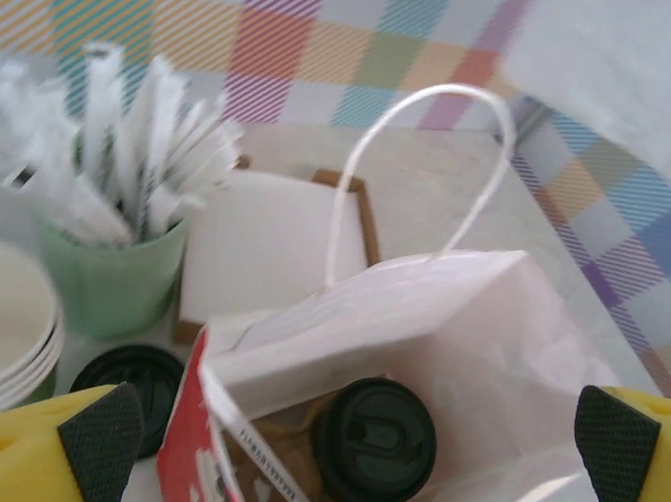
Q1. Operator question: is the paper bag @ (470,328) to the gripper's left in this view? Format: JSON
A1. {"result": false}

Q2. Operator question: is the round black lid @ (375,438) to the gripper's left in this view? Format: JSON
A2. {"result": false}

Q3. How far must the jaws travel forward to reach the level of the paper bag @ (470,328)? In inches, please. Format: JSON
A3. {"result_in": 8.4}

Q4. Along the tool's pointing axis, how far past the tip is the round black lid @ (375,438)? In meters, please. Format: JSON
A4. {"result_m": 0.161}

